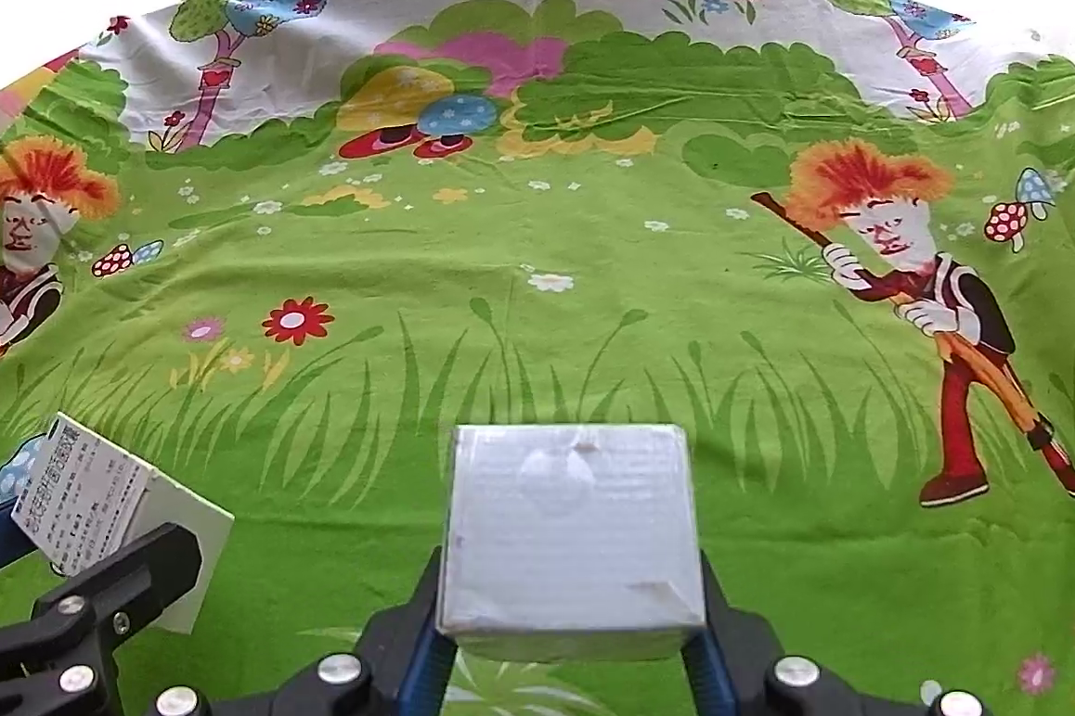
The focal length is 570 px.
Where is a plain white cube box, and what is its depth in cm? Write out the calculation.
Position in the image: (570, 544)
Endpoints: (445, 543), (697, 543)
Size in the image = 697 − 445 = 252 px
Actual size ≈ 4.3 cm
Distance from the camera = focal length × actual size ÷ size in the image = 570 × 4.3 ÷ 252 = 9.7 cm
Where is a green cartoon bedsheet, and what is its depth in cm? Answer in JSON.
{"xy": [302, 222], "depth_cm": 31.0}
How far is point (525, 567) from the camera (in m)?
0.092
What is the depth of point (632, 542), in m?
0.095
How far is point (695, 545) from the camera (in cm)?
9.4
